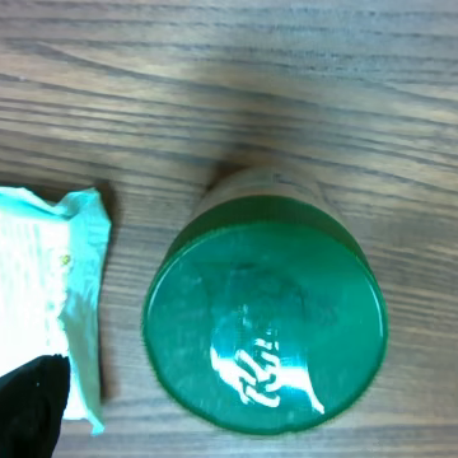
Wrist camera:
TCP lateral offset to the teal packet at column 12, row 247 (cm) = left: 10.2
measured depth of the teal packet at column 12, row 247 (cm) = 16.3
